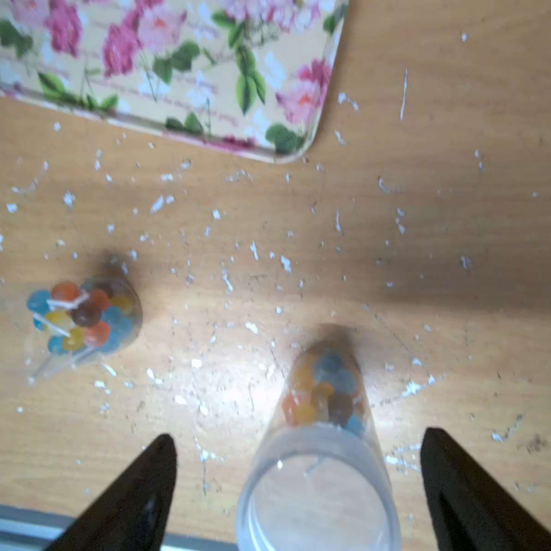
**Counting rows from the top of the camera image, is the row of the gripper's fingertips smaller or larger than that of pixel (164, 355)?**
Larger.

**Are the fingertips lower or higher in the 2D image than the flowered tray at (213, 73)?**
Lower.

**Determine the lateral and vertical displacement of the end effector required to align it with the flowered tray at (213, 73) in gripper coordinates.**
6.0 cm left and 10.8 cm up.

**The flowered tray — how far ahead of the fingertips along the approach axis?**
Approximately 19.1 cm.

